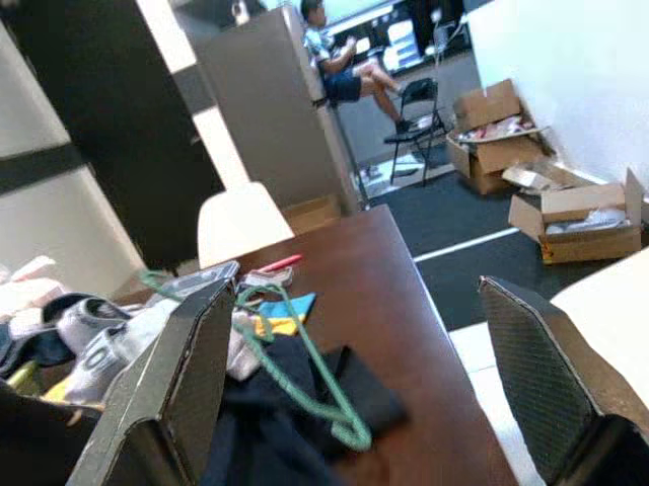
<question>How far do you reckon pixel (407,454) is from pixel (621,422) in centimetres?</question>
<answer>23.9 centimetres</answer>
<question>Of pixel (121,400) and pixel (444,343), which has the smaller depth?</question>
<answer>pixel (121,400)</answer>
<question>What is the depth value of pixel (155,405) in centimetres?</question>
<answer>6.7 centimetres</answer>
